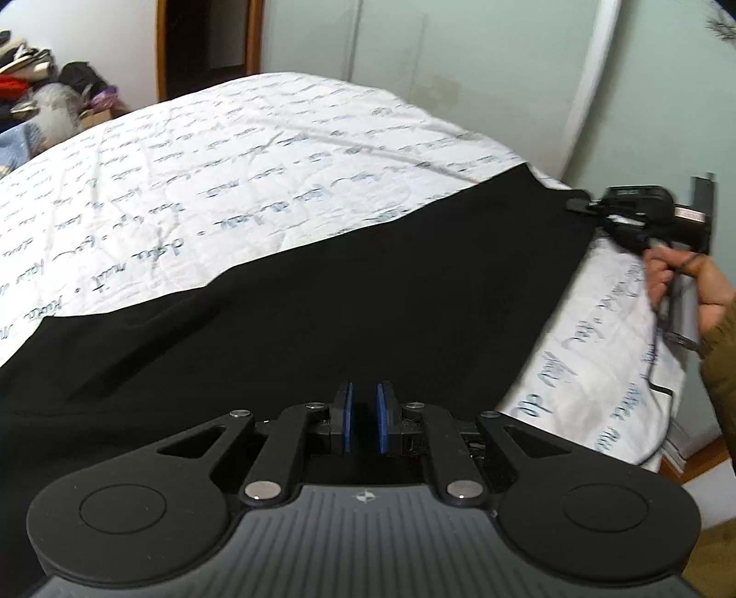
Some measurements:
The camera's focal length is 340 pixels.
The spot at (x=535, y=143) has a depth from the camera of 0.61 metres.
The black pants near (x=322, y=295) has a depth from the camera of 0.23 metres.
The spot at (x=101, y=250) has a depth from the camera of 0.24 metres.
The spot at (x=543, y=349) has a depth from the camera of 0.22 metres.
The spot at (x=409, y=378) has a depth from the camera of 0.19 metres.
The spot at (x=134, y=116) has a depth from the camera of 0.50 metres.
